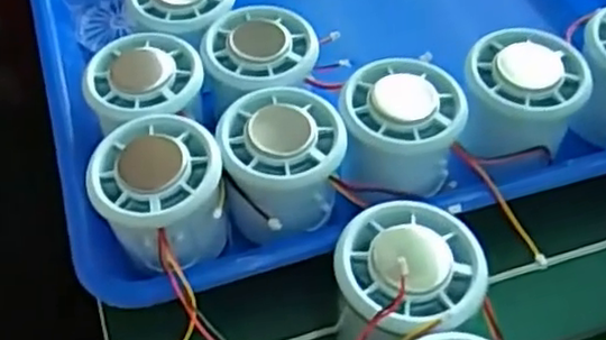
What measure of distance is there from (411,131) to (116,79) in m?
0.140

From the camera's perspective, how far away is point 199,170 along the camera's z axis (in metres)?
0.326

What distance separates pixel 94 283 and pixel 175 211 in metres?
0.050

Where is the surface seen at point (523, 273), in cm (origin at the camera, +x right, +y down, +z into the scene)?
(10.1, 4.7, 36.3)

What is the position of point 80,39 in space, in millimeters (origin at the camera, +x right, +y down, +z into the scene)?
(-134, -78, 448)

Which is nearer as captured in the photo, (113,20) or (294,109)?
(294,109)

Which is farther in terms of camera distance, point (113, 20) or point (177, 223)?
point (113, 20)

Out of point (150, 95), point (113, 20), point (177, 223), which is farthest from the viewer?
point (113, 20)

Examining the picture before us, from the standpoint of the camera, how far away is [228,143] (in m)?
0.332

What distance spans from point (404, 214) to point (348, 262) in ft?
0.104

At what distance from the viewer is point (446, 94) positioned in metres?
0.352

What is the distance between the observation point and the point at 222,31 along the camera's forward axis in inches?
14.75

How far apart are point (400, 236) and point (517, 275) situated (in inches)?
3.37

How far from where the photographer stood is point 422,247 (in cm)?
30.4

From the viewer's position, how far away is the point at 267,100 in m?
0.348

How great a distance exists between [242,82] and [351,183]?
69mm

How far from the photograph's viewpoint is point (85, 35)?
450mm

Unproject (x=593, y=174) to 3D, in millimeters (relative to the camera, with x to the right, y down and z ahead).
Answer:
(134, 2, 364)

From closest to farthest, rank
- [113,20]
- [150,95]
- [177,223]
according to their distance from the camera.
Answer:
[177,223]
[150,95]
[113,20]

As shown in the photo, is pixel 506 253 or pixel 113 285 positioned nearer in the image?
pixel 113 285

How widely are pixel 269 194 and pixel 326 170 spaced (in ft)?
0.085

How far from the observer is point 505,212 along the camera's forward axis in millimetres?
352

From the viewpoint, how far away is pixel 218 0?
15.16 inches
